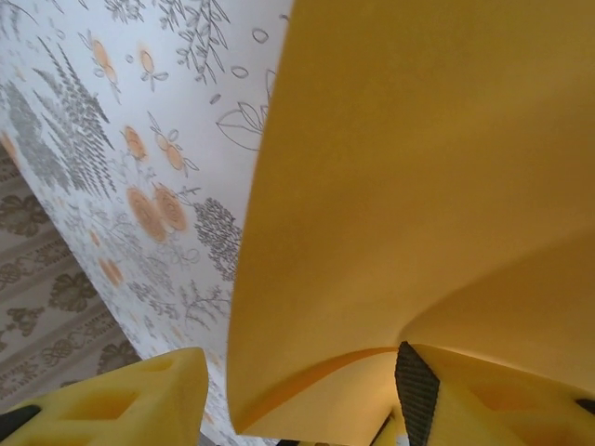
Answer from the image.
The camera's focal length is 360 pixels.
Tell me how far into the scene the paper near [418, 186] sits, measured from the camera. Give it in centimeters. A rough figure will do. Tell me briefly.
Relative to the camera, the paper near [418, 186] sits at a depth of 9 centimeters.
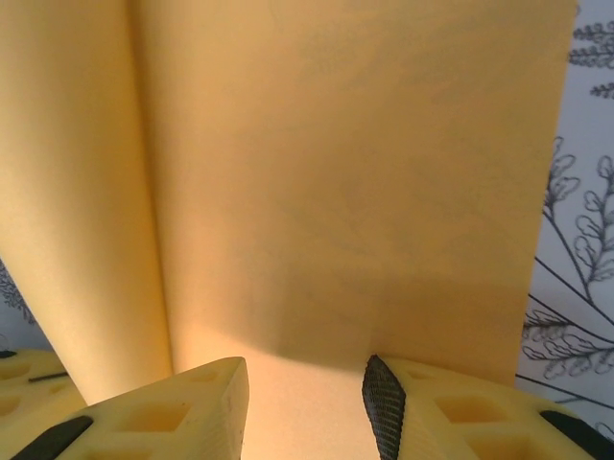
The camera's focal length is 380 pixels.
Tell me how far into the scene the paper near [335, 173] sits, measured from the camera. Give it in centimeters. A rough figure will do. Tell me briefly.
Relative to the camera, the paper near [335, 173] sits at a depth of 8 centimeters.
